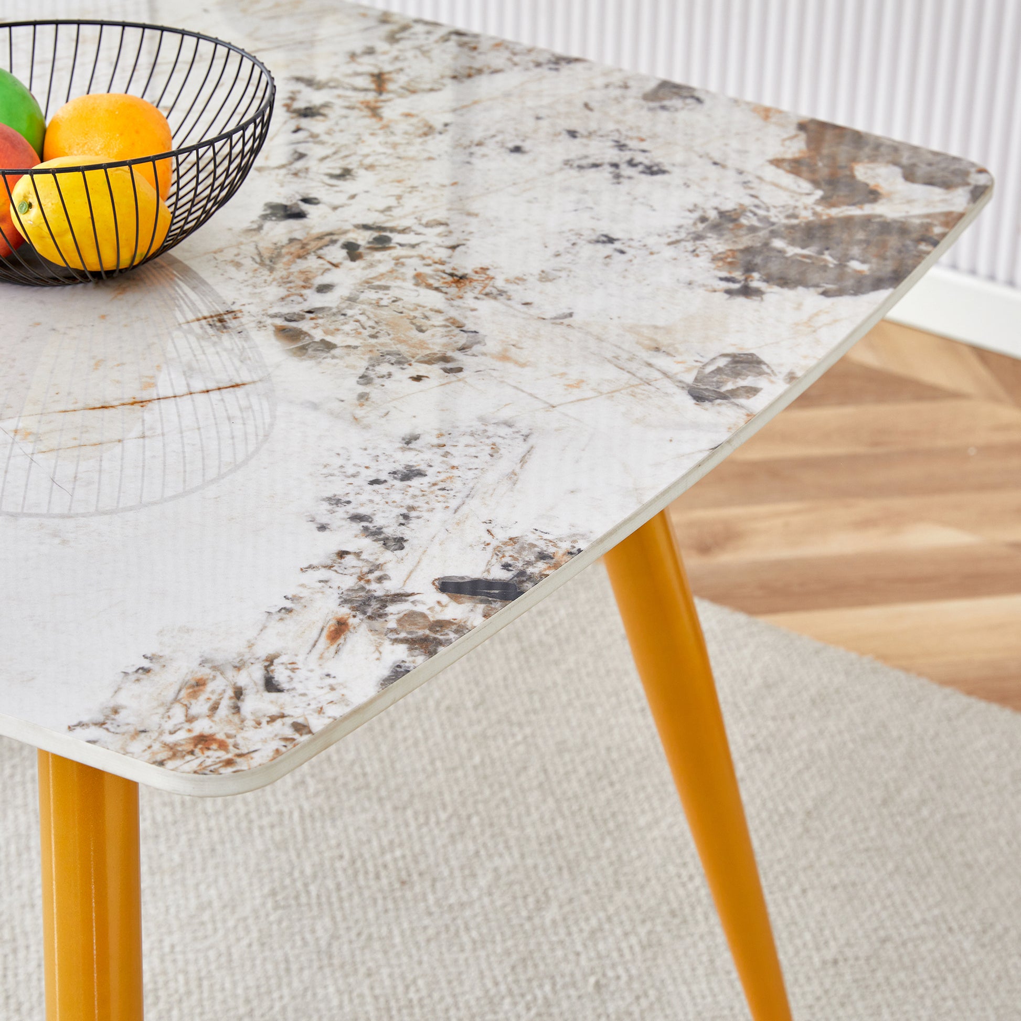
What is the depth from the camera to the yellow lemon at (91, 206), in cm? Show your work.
Opposite edges: (10, 213), (170, 213)
Real size across the line of sight ≈ 9.0 cm
Apparent size = 170 - 10 = 160 px
Focal length ≈ 3230 px
Depth = focal length * real size / apparent size = 3230 * 9.0 / 160 = 181.7 cm
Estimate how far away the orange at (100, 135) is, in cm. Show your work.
Opposite edges: (46, 129), (171, 170)
Real size across the line of sight ≈ 7.6 cm
Apparent size = sqrt((171 - 46)^2 + (170 - 129)^2) = 132 px
Depth = focal length * real size / apparent size = 3230 * 7.6 / 132 = 186.0 cm
